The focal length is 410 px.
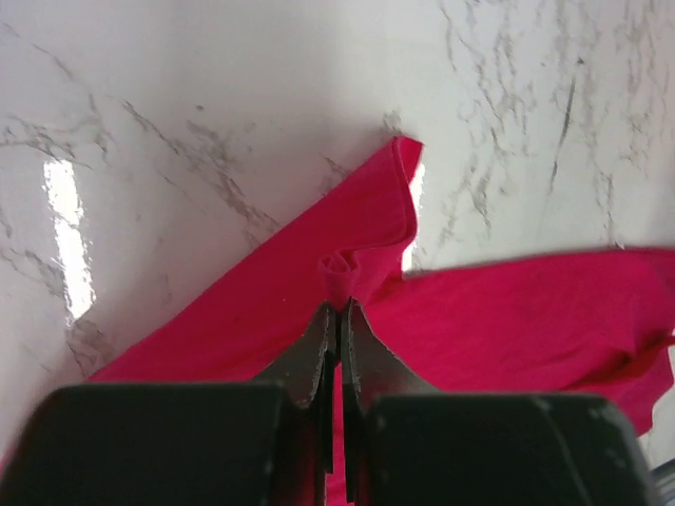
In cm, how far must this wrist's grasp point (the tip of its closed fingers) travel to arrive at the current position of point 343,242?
10.6

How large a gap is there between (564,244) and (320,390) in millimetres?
347

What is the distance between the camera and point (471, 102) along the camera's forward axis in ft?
0.877

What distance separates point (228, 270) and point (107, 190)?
73 millimetres

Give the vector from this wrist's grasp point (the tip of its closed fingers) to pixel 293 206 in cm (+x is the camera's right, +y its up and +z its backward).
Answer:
(-2.7, 4.7, -8.8)

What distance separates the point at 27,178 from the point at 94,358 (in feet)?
0.316

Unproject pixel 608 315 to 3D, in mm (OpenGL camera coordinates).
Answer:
(268, -62, -414)

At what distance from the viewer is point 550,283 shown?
359 millimetres

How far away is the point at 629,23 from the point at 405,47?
19.8cm

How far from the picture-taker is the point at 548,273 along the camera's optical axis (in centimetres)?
35.5

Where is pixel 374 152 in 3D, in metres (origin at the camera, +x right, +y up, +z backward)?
(0.019, 0.062, -0.249)

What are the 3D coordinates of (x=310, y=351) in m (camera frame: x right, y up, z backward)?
(-0.007, -0.022, -0.093)

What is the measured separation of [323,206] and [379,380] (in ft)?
0.579

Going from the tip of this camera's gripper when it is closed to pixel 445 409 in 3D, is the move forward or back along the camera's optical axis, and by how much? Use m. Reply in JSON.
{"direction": "back", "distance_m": 0.117}

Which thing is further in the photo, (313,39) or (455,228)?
(455,228)

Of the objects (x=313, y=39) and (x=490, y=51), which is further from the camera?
(x=490, y=51)

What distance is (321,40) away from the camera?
0.214 m

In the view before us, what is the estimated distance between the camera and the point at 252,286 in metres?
0.240

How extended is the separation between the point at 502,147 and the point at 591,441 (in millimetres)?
290

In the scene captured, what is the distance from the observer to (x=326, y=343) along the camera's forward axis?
0.324 ft

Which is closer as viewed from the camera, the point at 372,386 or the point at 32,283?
the point at 372,386

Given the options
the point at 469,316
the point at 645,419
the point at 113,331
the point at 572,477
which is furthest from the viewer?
the point at 645,419

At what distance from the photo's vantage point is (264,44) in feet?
0.667

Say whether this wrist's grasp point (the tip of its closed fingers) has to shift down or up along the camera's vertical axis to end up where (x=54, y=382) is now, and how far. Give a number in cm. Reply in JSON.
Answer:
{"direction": "down", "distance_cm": 4.7}

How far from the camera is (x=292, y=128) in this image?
0.731ft

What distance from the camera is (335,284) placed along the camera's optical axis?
0.135m

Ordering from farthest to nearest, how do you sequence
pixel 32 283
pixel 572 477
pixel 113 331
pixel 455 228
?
pixel 455 228 > pixel 113 331 > pixel 32 283 > pixel 572 477
